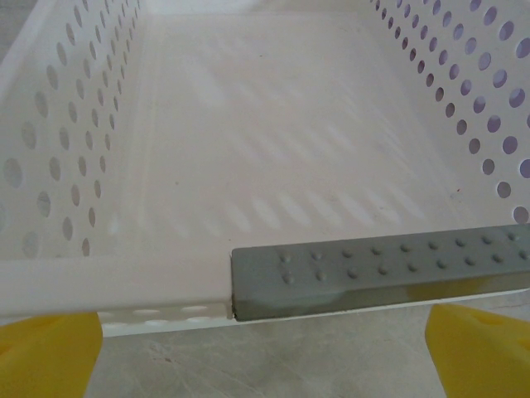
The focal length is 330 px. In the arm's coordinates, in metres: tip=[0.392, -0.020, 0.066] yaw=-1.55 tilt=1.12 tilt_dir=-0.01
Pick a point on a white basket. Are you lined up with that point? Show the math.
White basket: pixel (179, 133)
Spot straight below the gripper: (263, 323)
Gap right in the picture ≈ -0.047 m
Gap up in the picture ≈ 0.123 m
Picture right, in the arm's axes = (cos(yaw), sin(yaw)) = (cos(-1.55), sin(-1.55)) = (0.021, -1.000)
Picture up, in the arm's axes = (-sin(yaw), cos(yaw)) = (1.000, 0.021)
Move = gap right × picture right + gap up × picture up = -0.047 × (0.021, -1.000) + 0.123 × (1.000, 0.021) = (0.122, 0.050) m
Goal = tip + move = (0.392, -0.020) + (0.122, 0.050) = (0.514, 0.030) m
Distance to move = √(0.122² + 0.050²) = 0.132 m
Lined up (within 0.02 m)? 0.132 ≥ 0.02, so no
